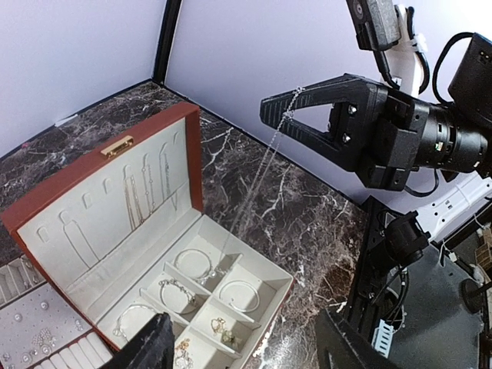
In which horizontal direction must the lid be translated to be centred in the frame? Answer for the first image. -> right
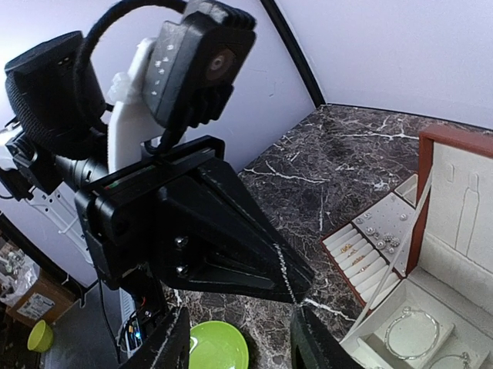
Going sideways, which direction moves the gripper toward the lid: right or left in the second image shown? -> right
